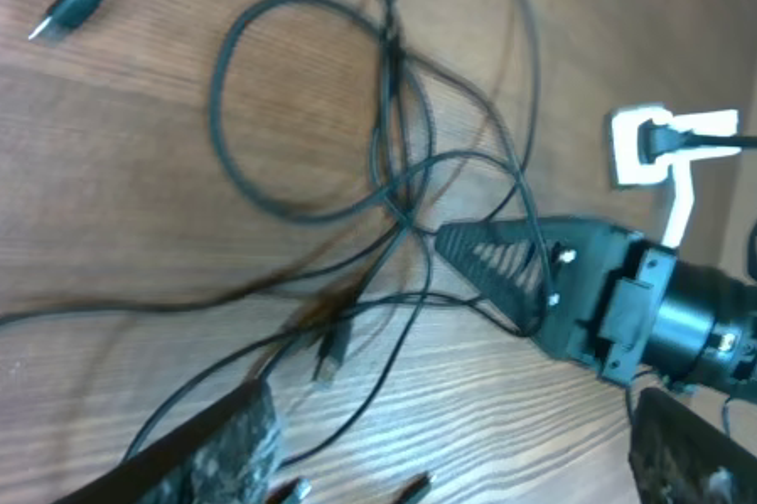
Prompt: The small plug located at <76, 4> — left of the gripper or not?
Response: yes

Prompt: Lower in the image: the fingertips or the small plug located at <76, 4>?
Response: the fingertips

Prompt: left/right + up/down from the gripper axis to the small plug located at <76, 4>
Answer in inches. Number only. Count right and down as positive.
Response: [-5.0, -2.2]

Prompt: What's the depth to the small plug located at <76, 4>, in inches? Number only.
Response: 7.1

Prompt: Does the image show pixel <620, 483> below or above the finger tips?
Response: below

